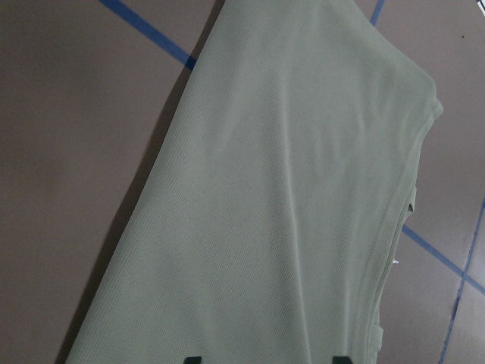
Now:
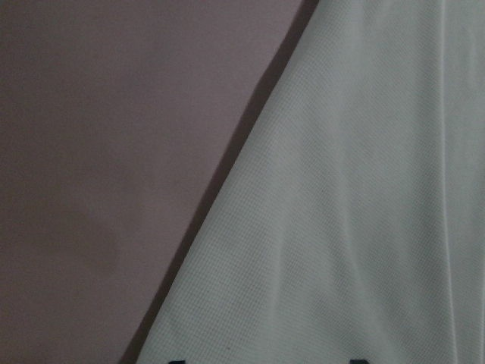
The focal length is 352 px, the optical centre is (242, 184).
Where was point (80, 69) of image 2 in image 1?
out of view
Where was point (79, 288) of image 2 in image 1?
out of view
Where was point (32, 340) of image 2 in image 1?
out of view
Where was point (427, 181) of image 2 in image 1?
[277, 245]
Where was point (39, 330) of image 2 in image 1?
out of view
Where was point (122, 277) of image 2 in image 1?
out of view
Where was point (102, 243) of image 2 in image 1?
out of view
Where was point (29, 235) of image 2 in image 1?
out of view
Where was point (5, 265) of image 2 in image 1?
out of view
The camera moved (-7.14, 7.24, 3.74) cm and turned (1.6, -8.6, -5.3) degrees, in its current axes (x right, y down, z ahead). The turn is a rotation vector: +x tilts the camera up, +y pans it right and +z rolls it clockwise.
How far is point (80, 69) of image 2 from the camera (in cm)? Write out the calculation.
In image 1: out of view, so can't triangulate
Estimated depth: about 17.6 cm
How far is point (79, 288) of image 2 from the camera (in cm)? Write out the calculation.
In image 1: out of view, so can't triangulate
Estimated depth: about 18.2 cm
